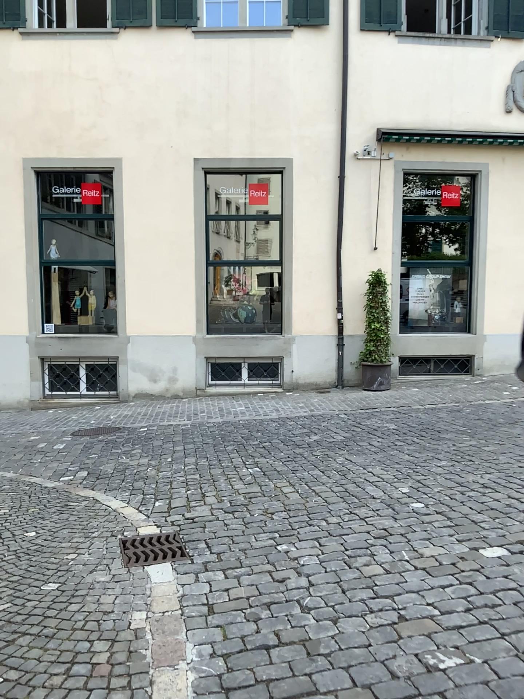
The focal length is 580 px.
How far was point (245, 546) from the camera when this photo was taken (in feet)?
12.0

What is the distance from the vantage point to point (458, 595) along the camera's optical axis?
9.24ft

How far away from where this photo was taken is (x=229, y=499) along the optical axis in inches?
182

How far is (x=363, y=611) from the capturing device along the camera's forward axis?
2738mm

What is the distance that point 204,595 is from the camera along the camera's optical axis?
9.87 feet

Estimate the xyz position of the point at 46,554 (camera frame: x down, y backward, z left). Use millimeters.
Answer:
(1290, -3625, 1353)

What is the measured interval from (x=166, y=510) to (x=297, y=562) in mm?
1415

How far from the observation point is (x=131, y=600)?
299cm

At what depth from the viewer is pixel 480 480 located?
459 cm

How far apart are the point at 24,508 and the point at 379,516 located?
107 inches

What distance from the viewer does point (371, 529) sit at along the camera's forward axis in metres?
3.77

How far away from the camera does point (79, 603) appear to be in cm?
297

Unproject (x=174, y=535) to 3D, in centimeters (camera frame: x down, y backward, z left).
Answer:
(125, -388, 59)

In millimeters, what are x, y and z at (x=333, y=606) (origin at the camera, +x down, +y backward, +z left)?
(1253, -2814, -338)
